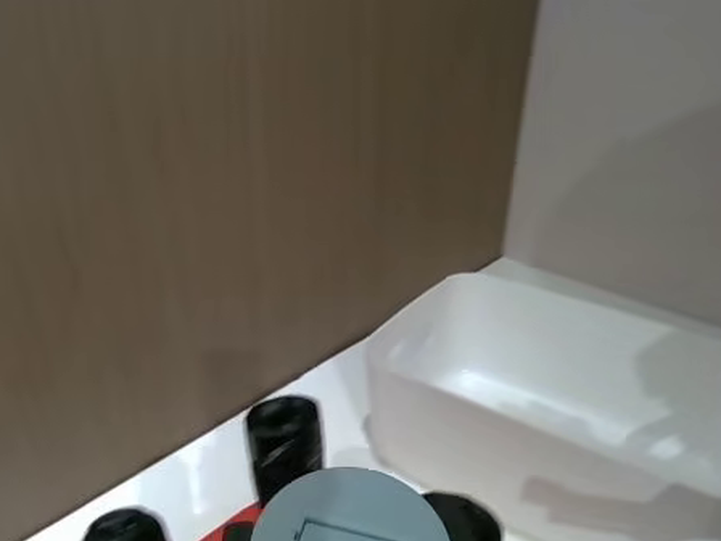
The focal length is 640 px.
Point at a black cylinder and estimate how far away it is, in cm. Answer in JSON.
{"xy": [282, 425], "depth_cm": 37.1}
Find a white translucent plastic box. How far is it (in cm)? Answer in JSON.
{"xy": [623, 437], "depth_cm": 59.6}
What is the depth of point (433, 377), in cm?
65.4
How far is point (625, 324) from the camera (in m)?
0.567
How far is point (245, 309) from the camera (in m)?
0.601
